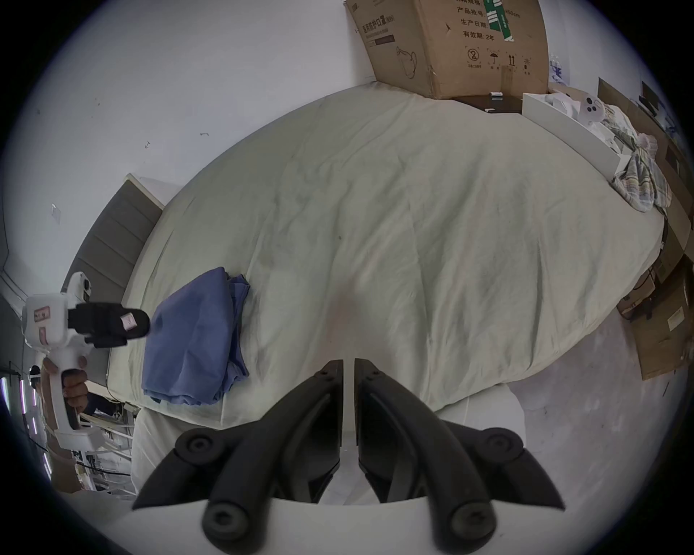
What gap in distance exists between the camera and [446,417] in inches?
4.70

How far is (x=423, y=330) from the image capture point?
0.157 m

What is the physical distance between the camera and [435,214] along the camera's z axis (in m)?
0.205

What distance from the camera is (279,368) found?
0.184 metres

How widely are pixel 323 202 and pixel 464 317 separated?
22.9 centimetres

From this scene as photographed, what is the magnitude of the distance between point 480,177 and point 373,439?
29.4 cm

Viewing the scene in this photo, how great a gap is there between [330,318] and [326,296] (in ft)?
0.079

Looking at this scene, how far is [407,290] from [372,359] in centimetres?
6.8

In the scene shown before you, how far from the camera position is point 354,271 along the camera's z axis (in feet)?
0.673

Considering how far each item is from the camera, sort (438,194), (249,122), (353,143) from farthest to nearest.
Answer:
(249,122)
(353,143)
(438,194)

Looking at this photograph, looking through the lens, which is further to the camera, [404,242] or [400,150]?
[400,150]

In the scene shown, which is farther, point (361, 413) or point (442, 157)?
point (442, 157)

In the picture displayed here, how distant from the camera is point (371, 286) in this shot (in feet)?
0.626

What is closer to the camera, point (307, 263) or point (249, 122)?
point (307, 263)

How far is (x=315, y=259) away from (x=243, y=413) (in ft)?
0.636

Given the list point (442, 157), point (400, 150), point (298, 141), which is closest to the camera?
point (442, 157)

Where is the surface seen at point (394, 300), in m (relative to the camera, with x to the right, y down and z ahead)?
(0.042, 0.020, 0.177)

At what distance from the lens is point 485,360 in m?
0.128

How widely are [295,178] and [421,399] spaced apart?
0.376 metres

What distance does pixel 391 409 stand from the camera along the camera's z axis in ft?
0.212

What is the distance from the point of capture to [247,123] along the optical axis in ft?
2.563

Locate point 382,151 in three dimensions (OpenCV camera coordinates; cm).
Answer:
(5.9, -21.2, 30.0)

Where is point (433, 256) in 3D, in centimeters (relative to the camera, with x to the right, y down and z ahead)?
(8.2, -2.0, 18.2)
